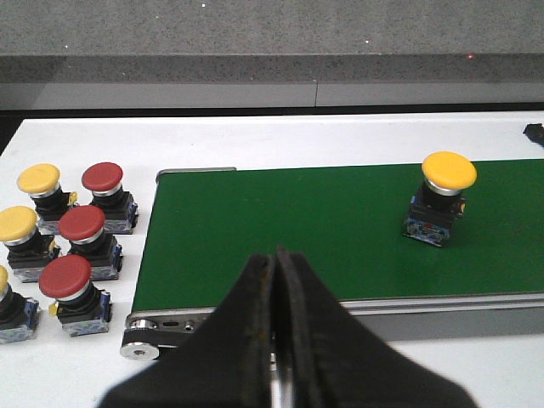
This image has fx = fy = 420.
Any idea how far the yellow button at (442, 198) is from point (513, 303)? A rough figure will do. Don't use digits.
ten centimetres
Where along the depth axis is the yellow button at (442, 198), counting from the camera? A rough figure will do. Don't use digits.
thirty-two centimetres
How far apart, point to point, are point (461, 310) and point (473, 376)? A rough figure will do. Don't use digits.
six centimetres
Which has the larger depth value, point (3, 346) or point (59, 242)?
point (59, 242)
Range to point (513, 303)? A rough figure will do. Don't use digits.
thirty-two centimetres
